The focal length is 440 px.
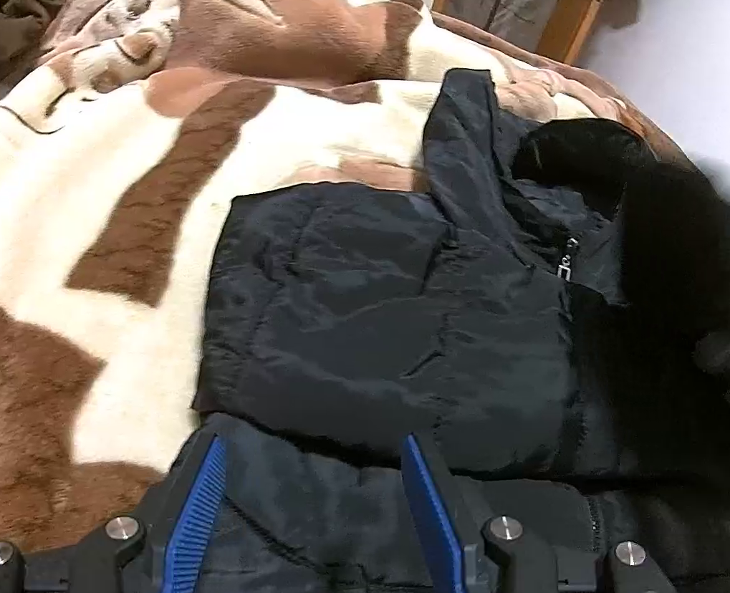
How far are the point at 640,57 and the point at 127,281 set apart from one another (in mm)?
2511

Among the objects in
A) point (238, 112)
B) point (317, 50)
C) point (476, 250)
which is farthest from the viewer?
point (317, 50)

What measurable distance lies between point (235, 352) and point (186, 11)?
1.472 feet

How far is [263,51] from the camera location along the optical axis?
0.46 m

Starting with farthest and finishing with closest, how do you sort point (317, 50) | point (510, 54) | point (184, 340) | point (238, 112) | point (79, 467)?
point (510, 54) > point (317, 50) > point (238, 112) > point (184, 340) > point (79, 467)

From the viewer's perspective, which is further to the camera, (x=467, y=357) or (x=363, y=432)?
(x=467, y=357)

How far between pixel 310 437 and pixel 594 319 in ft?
0.68

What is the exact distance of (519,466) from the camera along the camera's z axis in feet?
0.67

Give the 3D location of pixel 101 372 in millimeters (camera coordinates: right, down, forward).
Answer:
(-142, 40, 204)

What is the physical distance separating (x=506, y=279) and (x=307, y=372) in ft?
0.45

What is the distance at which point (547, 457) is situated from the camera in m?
0.21

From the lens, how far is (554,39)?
6.991 ft

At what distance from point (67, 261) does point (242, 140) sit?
0.635ft

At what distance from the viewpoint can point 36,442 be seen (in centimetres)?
16.5

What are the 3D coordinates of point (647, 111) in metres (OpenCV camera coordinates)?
(1.400, -0.914, 1.686)

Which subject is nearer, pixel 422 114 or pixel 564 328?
pixel 564 328

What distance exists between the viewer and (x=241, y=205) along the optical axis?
25.8cm

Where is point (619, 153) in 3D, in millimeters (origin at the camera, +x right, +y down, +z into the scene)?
(265, -149, 382)

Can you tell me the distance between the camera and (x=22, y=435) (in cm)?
16.4

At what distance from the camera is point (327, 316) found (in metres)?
0.22

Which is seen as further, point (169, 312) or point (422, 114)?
point (422, 114)

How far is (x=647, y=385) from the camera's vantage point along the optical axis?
248 millimetres

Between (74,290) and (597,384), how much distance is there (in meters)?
0.33
